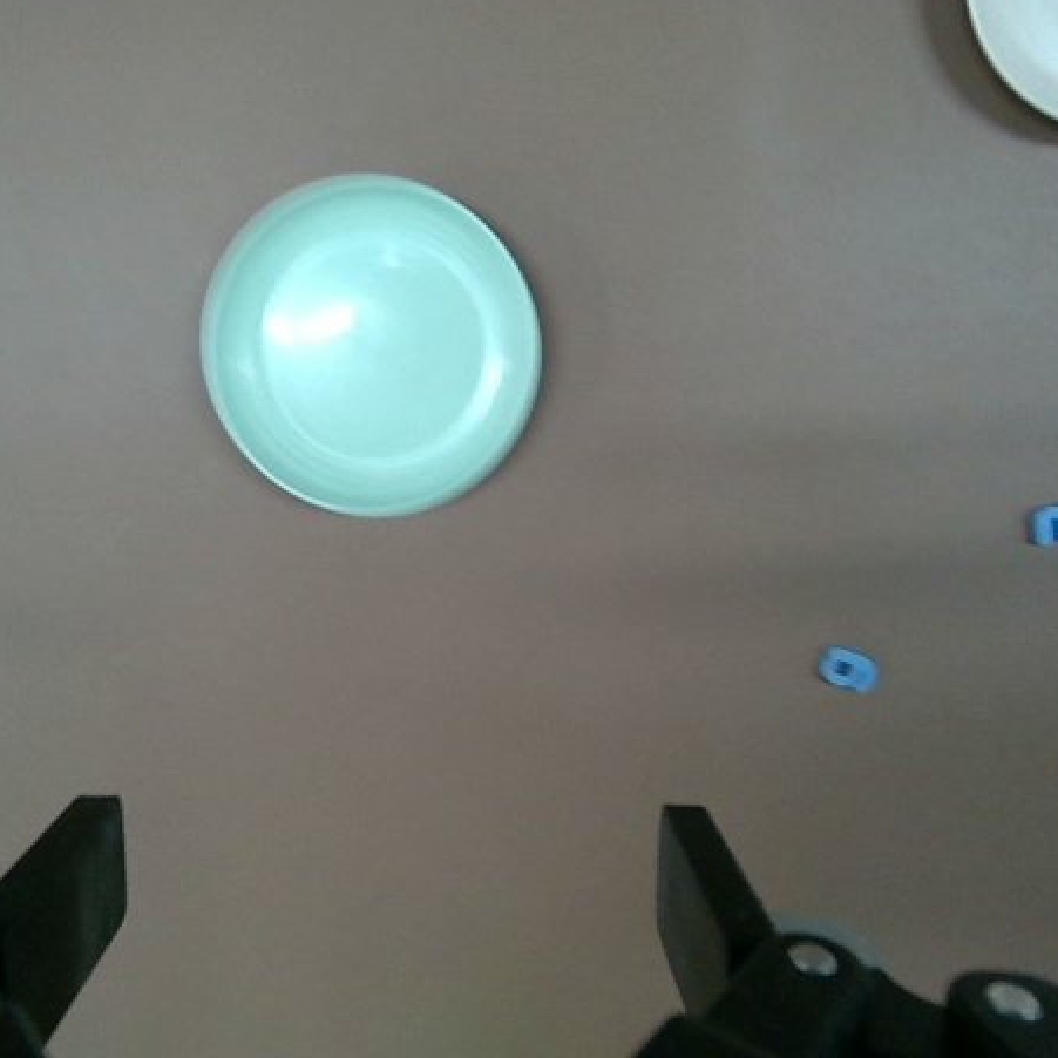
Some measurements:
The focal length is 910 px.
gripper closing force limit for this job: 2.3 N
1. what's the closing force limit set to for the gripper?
the closing force limit is 2.3 N.
2. Does the green plate @ (369,343) surpass 30 cm in width? Yes or no?
No
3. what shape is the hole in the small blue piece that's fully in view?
the hole looks roughly square.
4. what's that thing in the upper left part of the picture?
a mint green plate
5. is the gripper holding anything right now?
no, nothing
